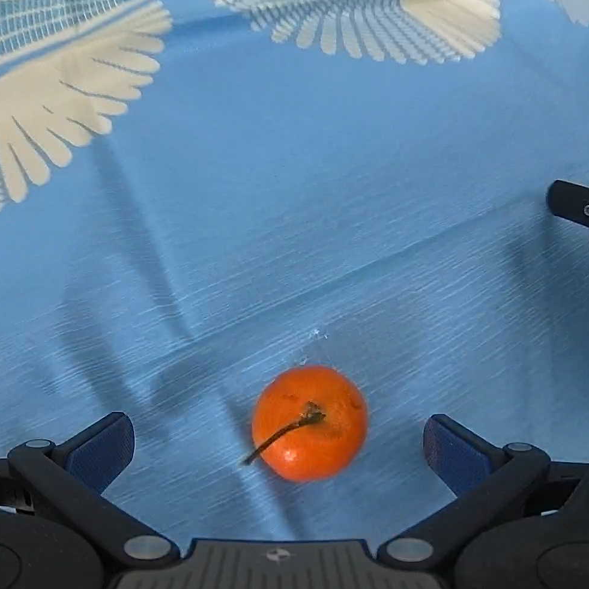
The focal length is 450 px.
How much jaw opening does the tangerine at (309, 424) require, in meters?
0.035 meters
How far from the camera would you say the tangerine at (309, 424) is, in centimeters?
12.9 centimeters
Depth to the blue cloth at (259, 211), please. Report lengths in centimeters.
18.9 centimeters
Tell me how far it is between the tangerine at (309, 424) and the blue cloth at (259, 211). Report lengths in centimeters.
9.9 centimeters
